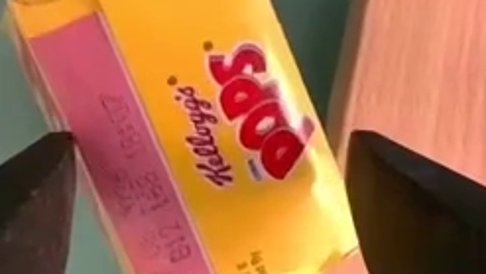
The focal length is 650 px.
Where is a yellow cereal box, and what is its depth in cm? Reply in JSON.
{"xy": [162, 73], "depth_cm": 10.5}
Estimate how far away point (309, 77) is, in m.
0.241
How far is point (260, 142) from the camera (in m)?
0.108
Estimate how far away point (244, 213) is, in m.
0.109
